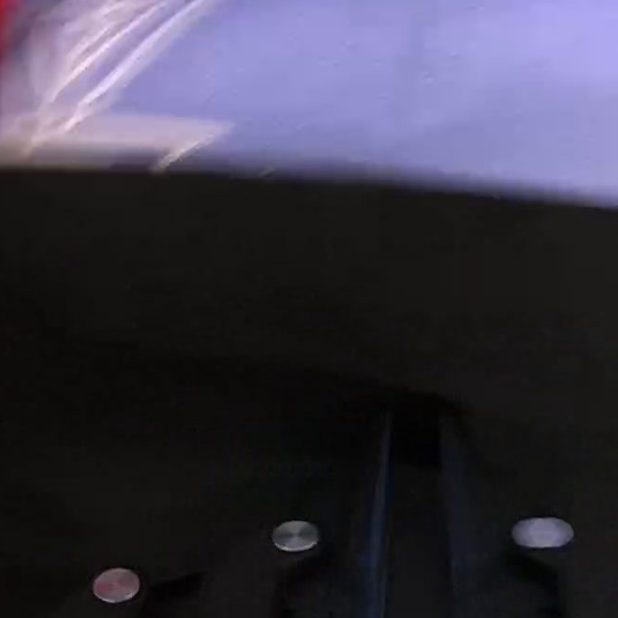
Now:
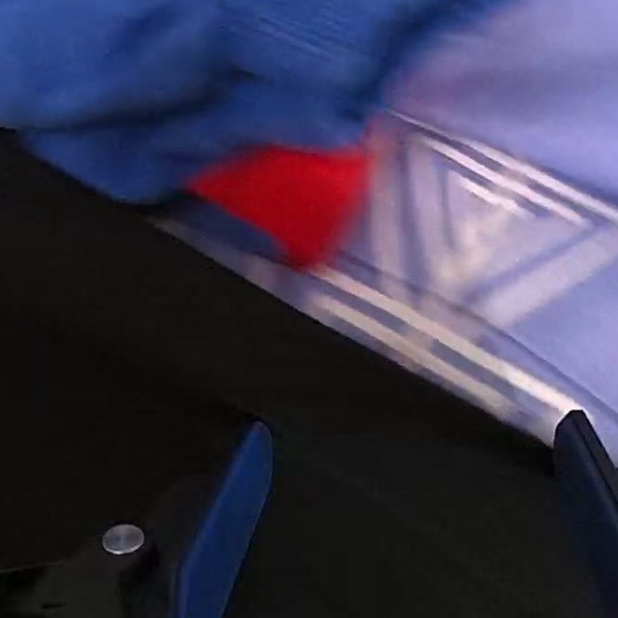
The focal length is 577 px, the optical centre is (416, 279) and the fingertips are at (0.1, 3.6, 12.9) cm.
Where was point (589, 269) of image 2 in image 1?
[201, 15]
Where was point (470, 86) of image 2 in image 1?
out of view
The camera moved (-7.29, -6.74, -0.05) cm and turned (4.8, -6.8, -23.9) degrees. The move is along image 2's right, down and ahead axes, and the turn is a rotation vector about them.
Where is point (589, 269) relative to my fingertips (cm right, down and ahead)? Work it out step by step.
In image 1: (201, 15)
Lens distortion: too large to triangulate
Depth by eye ≈ 15.3 cm
Right of the camera = (x - centre x) * depth / focal length = (589 - 416) * 15.3 / 577 = 4.6 cm
Down from the camera = (y - centre y) * depth / focal length = (269 - 279) * 15.3 / 577 = -0.3 cm
Offset = (right, down, depth) - fingertips = (4.6, -0.3, 15.3) - (0.1, 3.6, 12.9) = (4.5, -3.9, 2.4) cm
Would the fingertips close on that exact spot? no
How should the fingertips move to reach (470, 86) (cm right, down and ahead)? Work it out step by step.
In image 1: out of view, so can't triangulate
Depth by eye ≈ 16.1 cm
Right of the camera ≈ 1.6 cm
Down from the camera ≈ -5.6 cm
Offset = (right, down, depth) - fingertips = (1.6, -5.6, 16.1) - (0.1, 3.6, 12.9) = (1.5, -9.2, 3.2) cm
Would the fingertips close on that exact spot? no
